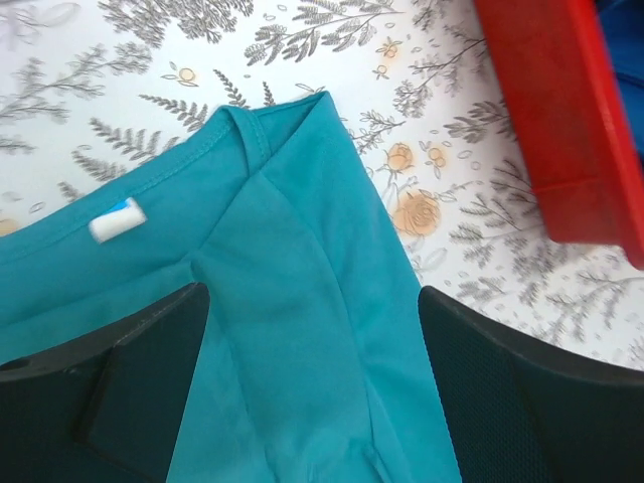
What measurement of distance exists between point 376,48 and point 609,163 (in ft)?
0.487

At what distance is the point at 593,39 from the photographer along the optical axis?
0.196m

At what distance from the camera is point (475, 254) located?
0.266 metres

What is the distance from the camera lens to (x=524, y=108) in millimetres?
257

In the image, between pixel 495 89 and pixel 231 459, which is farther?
pixel 495 89

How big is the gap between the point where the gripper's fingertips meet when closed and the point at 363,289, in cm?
9.4

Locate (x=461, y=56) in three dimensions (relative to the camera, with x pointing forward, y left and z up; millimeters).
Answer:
(266, -100, 128)

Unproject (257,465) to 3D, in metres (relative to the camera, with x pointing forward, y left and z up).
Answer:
(0.211, 0.031, -0.119)

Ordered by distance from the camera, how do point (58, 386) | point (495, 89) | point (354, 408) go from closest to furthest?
point (58, 386)
point (354, 408)
point (495, 89)

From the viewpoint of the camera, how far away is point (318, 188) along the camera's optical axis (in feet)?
0.744

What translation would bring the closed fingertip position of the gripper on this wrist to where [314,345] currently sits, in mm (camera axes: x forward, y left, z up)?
(77, -2, -40)

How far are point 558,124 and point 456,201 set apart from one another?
7.4 cm

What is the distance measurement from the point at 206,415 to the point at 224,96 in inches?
6.89

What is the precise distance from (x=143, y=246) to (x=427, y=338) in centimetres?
15.2

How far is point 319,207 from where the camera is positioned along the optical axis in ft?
0.752

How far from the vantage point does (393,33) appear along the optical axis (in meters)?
0.253

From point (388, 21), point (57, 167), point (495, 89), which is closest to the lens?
point (57, 167)

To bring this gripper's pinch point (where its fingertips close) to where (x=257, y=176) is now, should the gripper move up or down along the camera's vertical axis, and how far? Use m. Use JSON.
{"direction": "up", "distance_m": 0.055}

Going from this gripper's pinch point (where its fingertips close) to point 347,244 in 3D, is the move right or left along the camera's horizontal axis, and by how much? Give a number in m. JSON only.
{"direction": "right", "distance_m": 0.021}

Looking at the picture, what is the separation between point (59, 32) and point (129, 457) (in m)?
0.215

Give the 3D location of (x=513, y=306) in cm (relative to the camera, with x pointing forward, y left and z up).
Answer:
(27.4, -14.0, -4.3)

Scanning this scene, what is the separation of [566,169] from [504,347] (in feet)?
0.670

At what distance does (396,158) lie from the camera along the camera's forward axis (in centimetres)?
25.2

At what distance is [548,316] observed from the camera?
0.925ft

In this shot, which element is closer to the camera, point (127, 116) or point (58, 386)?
point (58, 386)

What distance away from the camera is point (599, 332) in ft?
0.966

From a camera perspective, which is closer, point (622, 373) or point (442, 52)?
point (622, 373)
